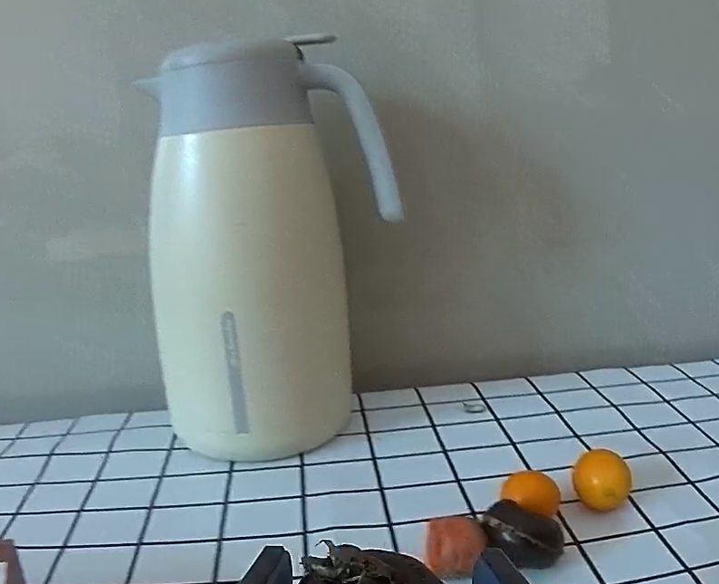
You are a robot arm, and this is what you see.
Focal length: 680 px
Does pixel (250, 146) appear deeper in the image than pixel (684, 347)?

no

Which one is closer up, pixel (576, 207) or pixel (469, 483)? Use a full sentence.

Between pixel (576, 207) and pixel (469, 483), the one that comes first in depth is pixel (469, 483).

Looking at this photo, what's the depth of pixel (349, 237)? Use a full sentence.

From the lens, pixel (349, 237) is about 54.9 centimeters away.

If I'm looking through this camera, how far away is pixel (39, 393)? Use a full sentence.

Looking through the camera, pixel (39, 393) is about 55.0 centimeters away.

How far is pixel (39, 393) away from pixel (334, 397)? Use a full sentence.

The distance separating pixel (39, 393) and pixel (334, 397) is roughly 28.2 centimeters.

